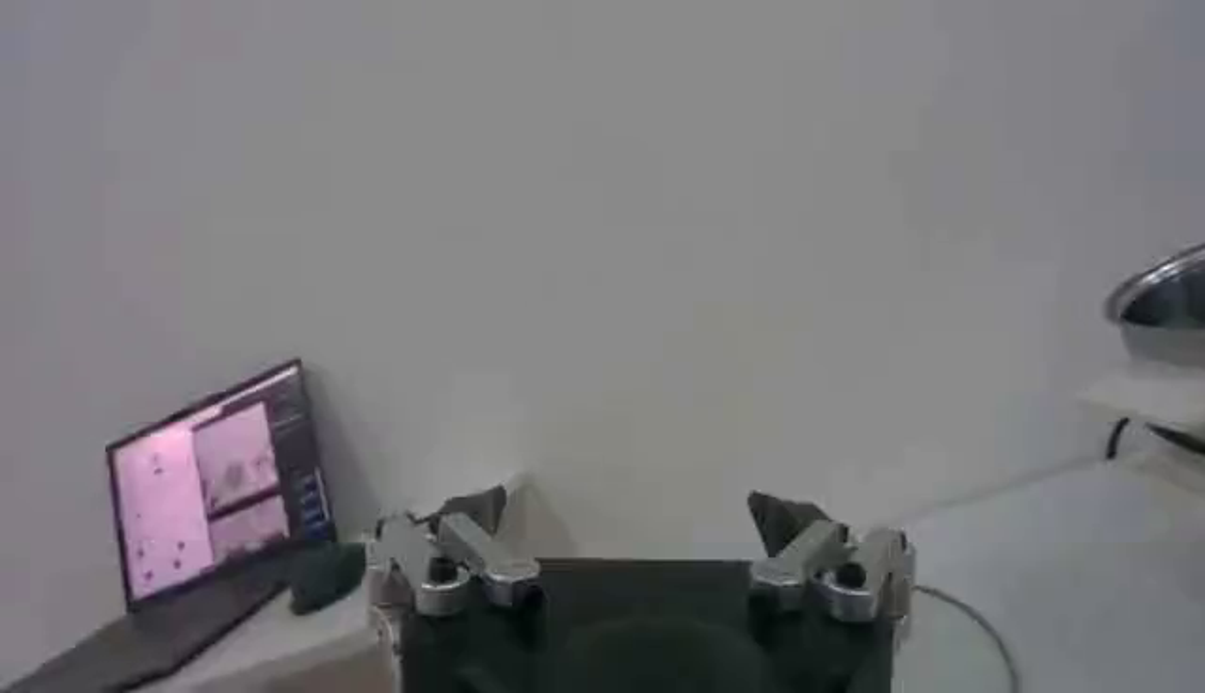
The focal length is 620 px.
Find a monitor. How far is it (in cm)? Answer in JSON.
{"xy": [215, 475], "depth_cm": 83.4}
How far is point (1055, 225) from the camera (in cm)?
61.6
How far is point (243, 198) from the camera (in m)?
0.821
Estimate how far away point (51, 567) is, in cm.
99.3
